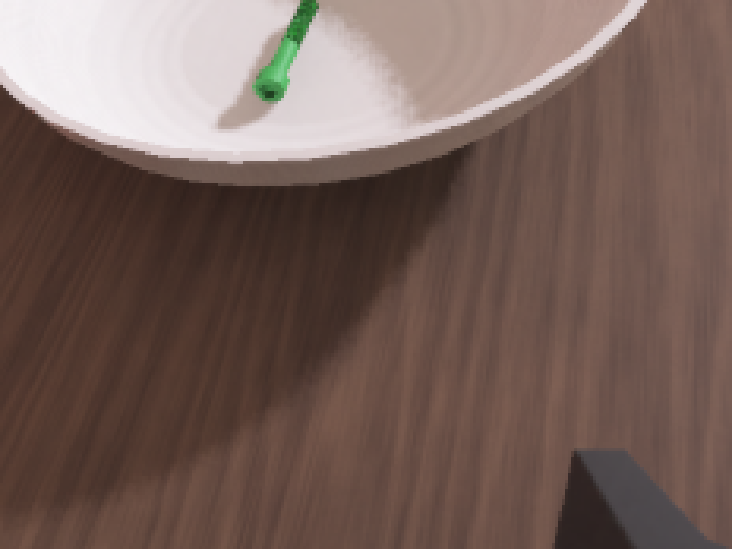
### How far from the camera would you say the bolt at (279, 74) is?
28.1 cm.

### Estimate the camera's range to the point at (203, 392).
23.0 cm.

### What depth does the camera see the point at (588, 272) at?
24.8 cm.

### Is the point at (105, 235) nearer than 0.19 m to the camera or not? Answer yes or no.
No.

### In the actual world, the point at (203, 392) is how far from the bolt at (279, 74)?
9.9 cm.

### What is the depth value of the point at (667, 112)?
28.0 cm.

